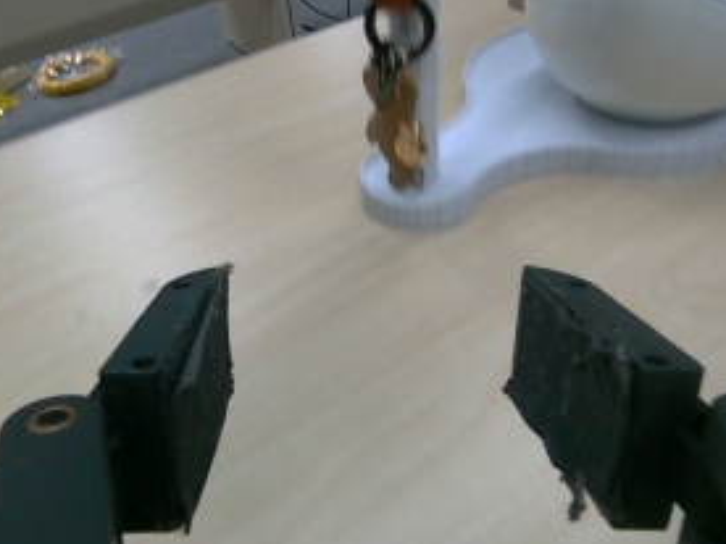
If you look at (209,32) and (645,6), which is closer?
(645,6)

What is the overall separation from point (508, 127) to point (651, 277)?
0.108 meters

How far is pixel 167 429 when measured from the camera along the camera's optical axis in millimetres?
69

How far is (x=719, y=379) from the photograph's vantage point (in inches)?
8.02

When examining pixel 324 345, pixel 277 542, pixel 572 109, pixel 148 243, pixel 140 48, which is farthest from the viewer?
pixel 140 48

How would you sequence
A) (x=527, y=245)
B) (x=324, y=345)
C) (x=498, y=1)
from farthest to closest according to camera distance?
(x=498, y=1), (x=527, y=245), (x=324, y=345)

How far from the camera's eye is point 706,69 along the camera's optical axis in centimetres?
24.6

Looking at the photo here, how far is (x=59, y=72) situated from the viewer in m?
2.026

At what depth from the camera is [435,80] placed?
0.250 metres

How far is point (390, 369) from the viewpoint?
217mm

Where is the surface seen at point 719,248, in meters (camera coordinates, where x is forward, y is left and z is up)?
(0.249, -0.150, 0.010)

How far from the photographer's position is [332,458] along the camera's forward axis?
19.2 cm

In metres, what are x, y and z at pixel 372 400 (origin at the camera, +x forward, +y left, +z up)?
(0.207, -0.003, -0.046)

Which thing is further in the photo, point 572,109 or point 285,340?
point 572,109

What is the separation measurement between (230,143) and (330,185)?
82 mm

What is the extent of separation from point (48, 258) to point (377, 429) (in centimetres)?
19.3

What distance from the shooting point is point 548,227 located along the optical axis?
0.266 m

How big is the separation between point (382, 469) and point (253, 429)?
4.8cm

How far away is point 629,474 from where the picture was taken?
7.6 cm

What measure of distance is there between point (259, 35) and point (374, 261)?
1.815 meters

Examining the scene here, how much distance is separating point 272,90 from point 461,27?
15.7 centimetres

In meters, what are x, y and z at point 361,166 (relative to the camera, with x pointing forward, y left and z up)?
(0.288, 0.001, 0.053)

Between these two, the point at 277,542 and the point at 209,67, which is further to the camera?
the point at 209,67
